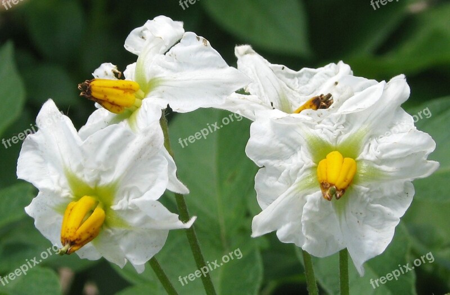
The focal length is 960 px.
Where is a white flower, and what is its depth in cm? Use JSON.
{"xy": [337, 177], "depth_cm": 13.3}
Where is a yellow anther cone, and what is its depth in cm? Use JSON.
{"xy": [111, 93], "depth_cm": 14.1}
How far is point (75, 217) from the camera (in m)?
0.13
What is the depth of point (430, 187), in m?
0.17
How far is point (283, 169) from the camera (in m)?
0.14
